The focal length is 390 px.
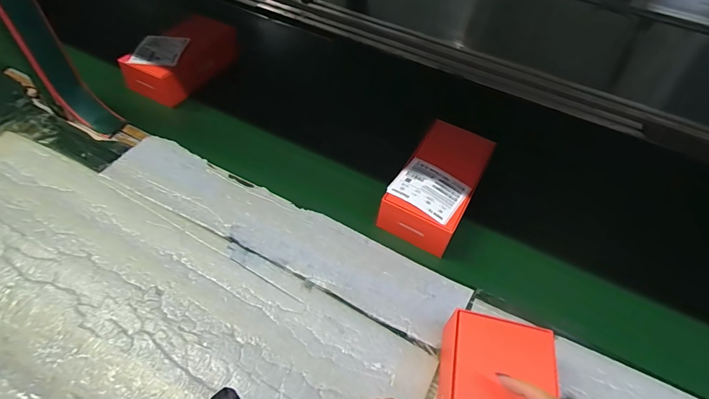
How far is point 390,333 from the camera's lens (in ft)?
1.36

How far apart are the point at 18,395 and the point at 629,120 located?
906mm

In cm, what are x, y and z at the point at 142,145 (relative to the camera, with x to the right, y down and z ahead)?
(-29.3, -7.4, 54.6)

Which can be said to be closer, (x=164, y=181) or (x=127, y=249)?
(x=127, y=249)

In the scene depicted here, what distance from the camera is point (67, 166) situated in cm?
51.2

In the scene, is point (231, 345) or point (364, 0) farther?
point (364, 0)

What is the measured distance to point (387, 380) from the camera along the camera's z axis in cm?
38.6

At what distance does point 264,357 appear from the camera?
39.2 cm

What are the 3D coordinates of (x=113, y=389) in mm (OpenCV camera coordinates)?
(-222, 175, 363)

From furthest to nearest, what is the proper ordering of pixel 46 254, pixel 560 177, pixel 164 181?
1. pixel 560 177
2. pixel 164 181
3. pixel 46 254

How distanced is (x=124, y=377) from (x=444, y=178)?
39.8cm

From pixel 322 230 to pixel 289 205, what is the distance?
59 mm

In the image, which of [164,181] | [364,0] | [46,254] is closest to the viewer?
[46,254]

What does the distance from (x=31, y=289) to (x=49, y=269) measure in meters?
0.02

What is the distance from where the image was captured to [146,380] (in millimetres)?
370

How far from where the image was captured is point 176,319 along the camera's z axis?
40.7 cm

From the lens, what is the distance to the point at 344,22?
857 mm

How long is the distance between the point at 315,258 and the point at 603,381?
0.32 m

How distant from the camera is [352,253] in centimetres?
47.0

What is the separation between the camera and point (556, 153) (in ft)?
2.65

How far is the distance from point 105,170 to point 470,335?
0.48 meters

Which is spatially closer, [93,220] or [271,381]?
[271,381]

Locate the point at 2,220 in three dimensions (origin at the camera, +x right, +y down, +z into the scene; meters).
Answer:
(-0.404, 0.024, 0.452)
